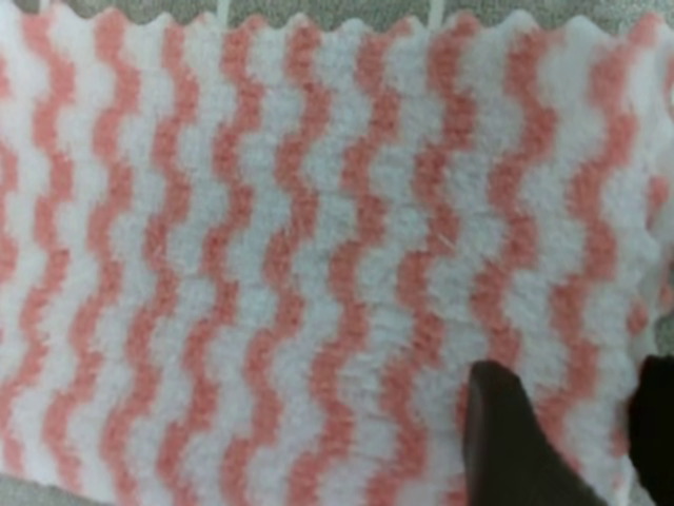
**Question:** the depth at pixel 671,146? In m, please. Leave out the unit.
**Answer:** 0.131

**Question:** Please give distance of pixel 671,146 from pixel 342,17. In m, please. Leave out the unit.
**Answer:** 0.076

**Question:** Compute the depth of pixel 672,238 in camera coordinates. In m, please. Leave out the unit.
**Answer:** 0.130

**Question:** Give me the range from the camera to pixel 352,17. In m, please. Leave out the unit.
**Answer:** 0.147

